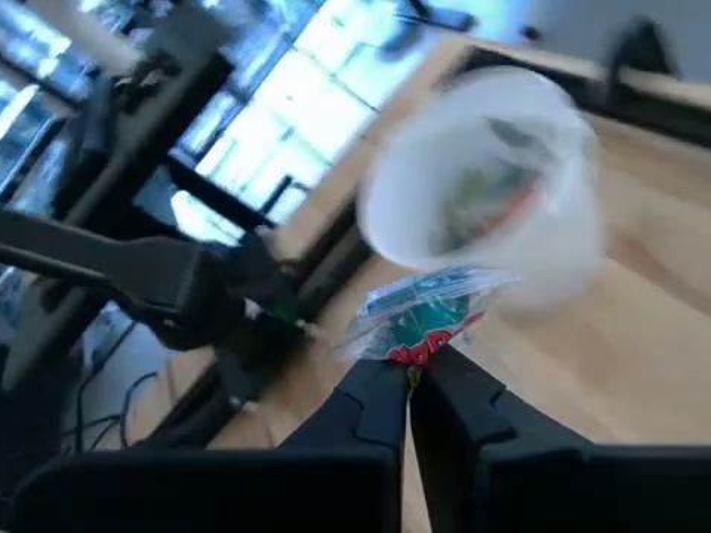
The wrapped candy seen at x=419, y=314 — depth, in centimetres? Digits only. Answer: 10.0
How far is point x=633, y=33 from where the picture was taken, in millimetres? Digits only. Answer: 376
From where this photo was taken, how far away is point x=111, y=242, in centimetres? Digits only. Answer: 42.2
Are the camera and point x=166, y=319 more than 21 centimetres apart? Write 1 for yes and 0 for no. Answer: 1
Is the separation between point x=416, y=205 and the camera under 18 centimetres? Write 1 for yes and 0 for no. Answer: 0
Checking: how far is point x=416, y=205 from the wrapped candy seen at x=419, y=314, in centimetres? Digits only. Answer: 28.9
